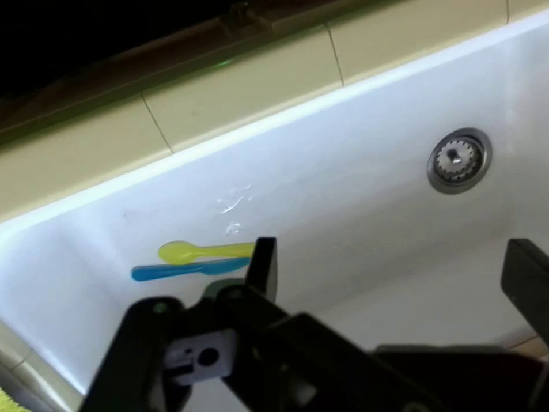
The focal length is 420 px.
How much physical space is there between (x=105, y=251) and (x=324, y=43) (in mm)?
412

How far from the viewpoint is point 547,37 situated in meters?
0.508

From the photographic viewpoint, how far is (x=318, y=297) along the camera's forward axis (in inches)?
27.66

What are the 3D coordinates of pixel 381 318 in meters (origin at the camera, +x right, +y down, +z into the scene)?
(0.183, 0.194, 0.710)

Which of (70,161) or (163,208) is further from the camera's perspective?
(163,208)

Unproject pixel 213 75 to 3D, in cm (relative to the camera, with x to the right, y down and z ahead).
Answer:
(-4.6, -10.1, 33.1)

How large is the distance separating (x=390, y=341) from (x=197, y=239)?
1.227 ft

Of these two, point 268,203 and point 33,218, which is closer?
point 33,218

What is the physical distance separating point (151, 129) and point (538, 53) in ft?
1.647

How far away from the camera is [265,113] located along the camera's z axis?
1.143 feet

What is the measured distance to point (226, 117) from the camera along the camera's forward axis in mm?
344

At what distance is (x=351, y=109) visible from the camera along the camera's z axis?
560mm

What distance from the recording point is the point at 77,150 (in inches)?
13.30

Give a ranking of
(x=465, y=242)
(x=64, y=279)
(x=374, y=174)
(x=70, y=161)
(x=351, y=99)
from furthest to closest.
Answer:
(x=465, y=242)
(x=374, y=174)
(x=351, y=99)
(x=64, y=279)
(x=70, y=161)

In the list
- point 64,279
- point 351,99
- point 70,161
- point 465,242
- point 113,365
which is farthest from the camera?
point 465,242

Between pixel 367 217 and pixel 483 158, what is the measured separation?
20.3 centimetres

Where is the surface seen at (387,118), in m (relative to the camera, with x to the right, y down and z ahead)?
(0.156, -0.121, 0.575)

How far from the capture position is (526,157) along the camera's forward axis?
63.0cm

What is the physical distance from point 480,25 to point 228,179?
0.349 m

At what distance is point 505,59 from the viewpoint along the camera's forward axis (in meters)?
0.558

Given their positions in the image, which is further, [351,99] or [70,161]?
[351,99]

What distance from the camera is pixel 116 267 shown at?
1.959 ft

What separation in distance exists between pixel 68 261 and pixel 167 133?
0.875 ft
